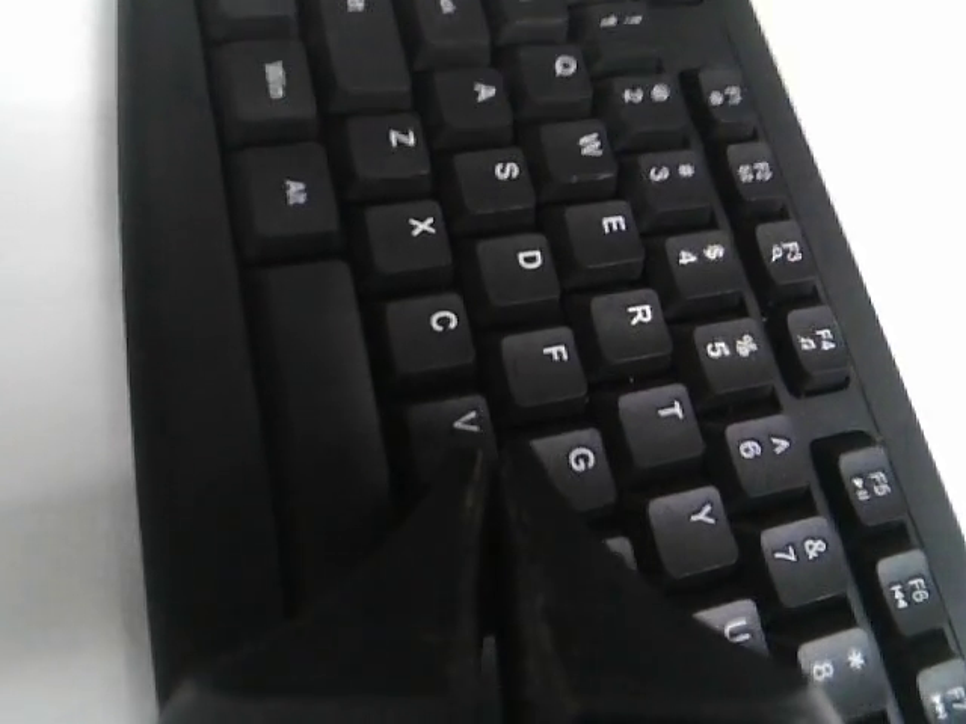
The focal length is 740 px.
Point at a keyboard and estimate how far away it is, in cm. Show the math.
Pixel: (430, 227)
Edge pixels: (130, 361), (891, 361)
Size in pixels = 891 - 130 = 761 px
Actual size ≈ 14.7 cm
Distance from the camera = focal length × actual size / size in pixels = 740 × 14.7 / 761 = 14.3 cm
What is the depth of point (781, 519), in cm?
13.7
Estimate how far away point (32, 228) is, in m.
0.142
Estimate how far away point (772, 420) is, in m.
0.142
